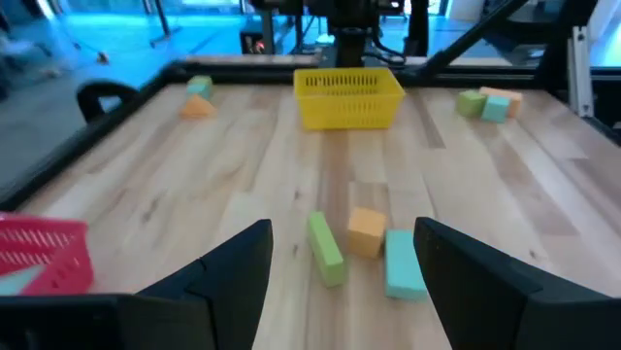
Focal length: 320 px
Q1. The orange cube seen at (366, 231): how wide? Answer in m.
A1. 0.029 meters

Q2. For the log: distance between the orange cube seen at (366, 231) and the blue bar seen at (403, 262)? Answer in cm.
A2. 3.9 centimeters

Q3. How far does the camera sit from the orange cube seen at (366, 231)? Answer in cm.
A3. 26.6 centimeters

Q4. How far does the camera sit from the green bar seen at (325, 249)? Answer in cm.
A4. 25.4 centimeters

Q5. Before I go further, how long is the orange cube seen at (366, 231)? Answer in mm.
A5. 41 millimeters

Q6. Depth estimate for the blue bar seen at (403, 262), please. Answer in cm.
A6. 25.7 centimeters

